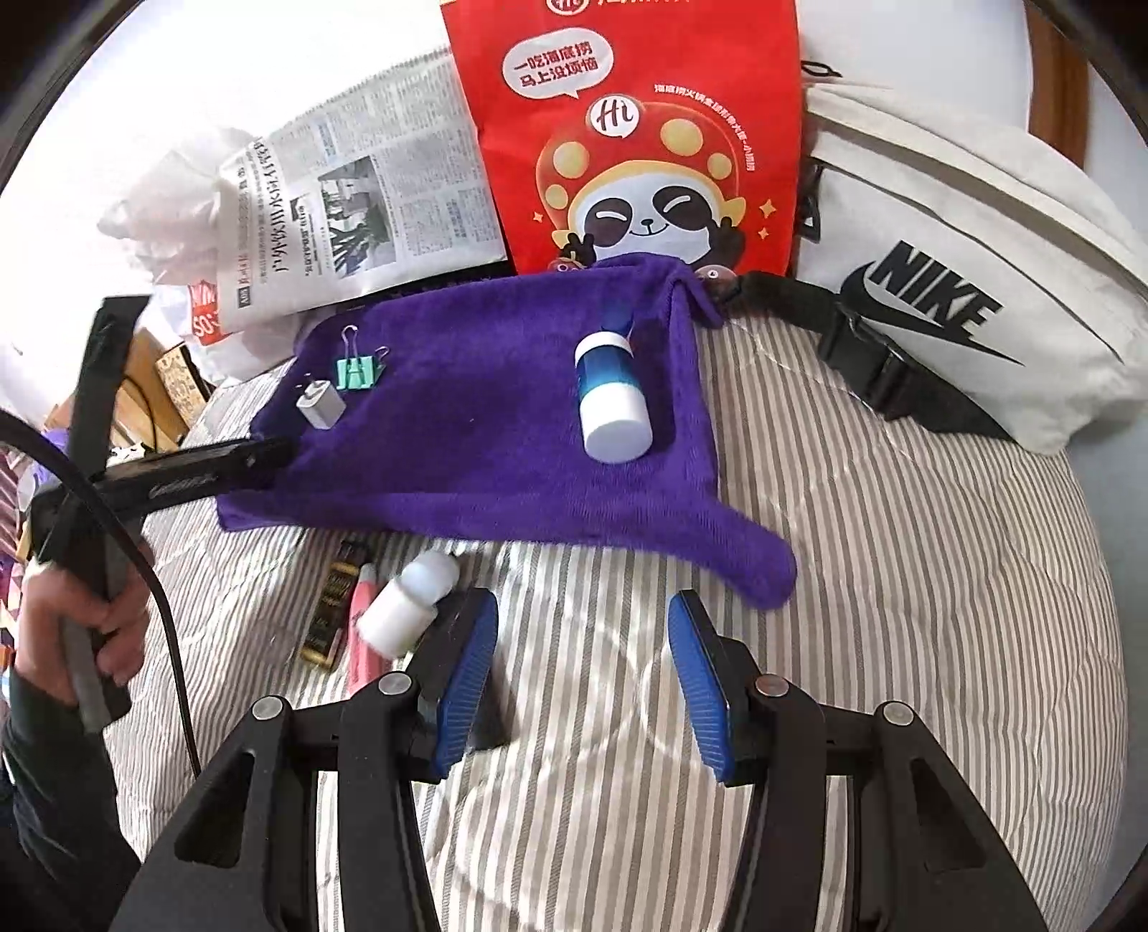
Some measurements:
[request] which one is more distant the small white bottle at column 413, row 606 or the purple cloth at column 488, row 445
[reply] The purple cloth.
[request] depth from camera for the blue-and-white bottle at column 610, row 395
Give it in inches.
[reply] About 8.8 in.
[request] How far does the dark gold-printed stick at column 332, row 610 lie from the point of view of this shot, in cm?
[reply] About 21.2 cm.
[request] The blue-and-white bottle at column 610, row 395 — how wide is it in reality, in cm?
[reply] About 3.4 cm.
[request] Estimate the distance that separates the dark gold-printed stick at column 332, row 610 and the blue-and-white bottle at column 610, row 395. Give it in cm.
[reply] About 19.4 cm.
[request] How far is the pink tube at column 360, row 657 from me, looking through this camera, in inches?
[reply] About 7.5 in.
